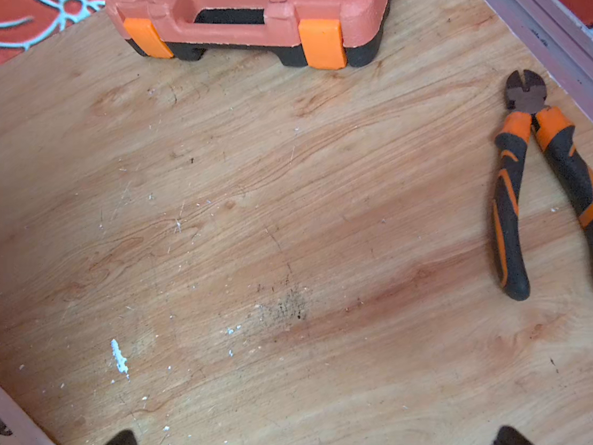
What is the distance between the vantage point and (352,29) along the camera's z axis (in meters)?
0.28

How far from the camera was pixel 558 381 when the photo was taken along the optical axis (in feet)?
0.62

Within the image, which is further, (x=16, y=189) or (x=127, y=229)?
(x=16, y=189)

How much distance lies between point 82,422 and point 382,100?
0.33 m

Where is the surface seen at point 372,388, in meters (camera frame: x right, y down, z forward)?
(0.048, 0.096, 0.216)

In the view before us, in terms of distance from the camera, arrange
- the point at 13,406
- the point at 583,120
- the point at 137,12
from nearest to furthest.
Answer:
the point at 583,120 < the point at 13,406 < the point at 137,12

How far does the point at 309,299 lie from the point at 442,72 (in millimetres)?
203

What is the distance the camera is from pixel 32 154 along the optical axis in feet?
1.34

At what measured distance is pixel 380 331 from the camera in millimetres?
228

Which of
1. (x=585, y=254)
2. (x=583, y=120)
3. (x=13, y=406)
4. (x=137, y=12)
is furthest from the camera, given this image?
(x=137, y=12)

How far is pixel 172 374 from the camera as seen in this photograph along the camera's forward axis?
10.17 inches

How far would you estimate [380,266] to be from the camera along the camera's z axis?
9.63 inches

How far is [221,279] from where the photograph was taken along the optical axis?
0.28m

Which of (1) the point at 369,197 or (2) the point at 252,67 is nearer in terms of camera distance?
(1) the point at 369,197

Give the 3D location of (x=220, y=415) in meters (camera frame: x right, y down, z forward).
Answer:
(-0.050, 0.120, 0.237)

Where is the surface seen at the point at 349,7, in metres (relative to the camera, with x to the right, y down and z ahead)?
(0.041, -0.148, 0.273)

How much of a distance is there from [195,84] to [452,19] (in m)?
0.25

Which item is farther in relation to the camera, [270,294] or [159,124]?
[159,124]

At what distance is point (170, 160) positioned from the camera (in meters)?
0.34

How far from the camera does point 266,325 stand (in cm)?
25.2

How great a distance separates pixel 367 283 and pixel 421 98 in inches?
5.92

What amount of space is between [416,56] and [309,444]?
11.45 inches

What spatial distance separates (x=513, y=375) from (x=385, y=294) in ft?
0.28
